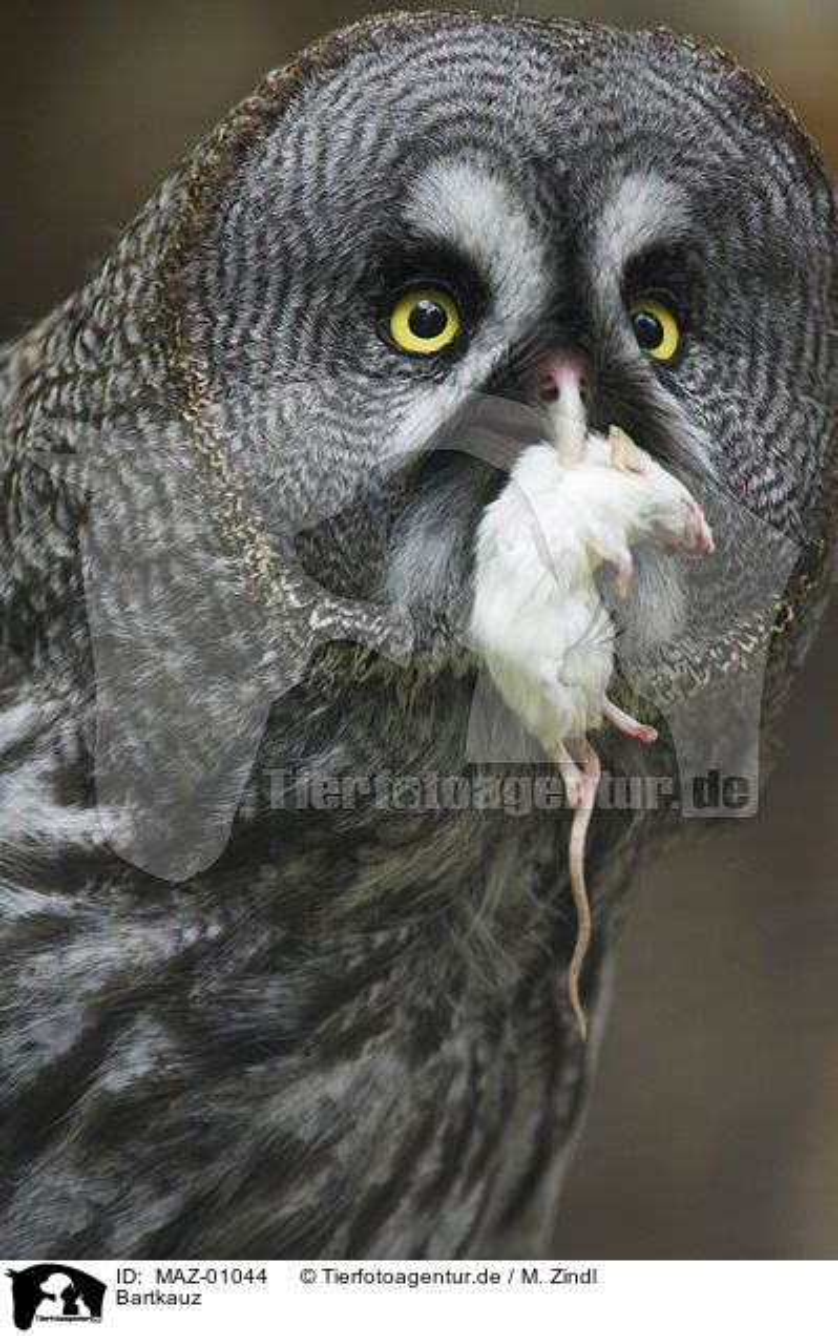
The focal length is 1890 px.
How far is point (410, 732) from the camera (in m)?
0.52
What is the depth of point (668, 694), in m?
0.53
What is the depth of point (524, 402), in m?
0.48
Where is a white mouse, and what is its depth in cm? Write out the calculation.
Pixel: (566, 603)
Opposite edges: (572, 377), (584, 1032)
Size in the image = sqrt((584 - 572)^2 + (1032 - 377)^2) = 655 px
Real size: about 17.0 cm
Distance = focal length * real size / size in the image = 1890 * 17.0 / 655 = 49.1 cm
